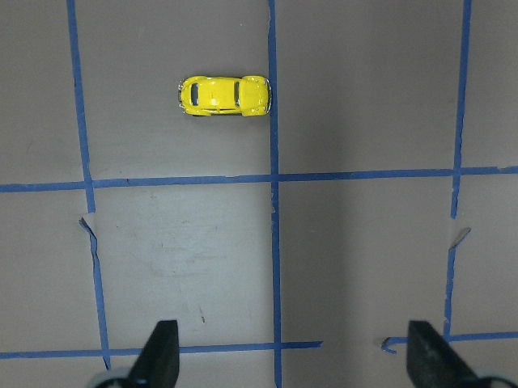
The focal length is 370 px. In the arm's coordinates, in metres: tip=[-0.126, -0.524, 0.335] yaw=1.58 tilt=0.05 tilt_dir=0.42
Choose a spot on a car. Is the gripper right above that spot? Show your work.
Car: at (204, 96)
Going straight down, the gripper lands at: (265, 199)
Gap right in the image ≈ -0.073 m
Gap up in the image ≈ 0.131 m
Image right, in the arm's axes = (cos(yaw), sin(yaw)) = (cos(1.58), sin(1.58)) = (-0.009, 1.000)
Image up, in the arm's axes = (-sin(yaw), cos(yaw)) = (-1.000, -0.009)
Move = gap right × image right + gap up × image up = -0.073 × (-0.009, 1.000) + 0.131 × (-1.000, -0.009) = (-0.130, -0.074) m
New position = tip + move = (-0.126, -0.524) + (-0.130, -0.074) = (-0.256, -0.598) m
Length of the move = √((-0.130)² + (-0.074)²) = 0.150 m
Lined up (within 0.02 m)? 0.150 ≥ 0.02, so no
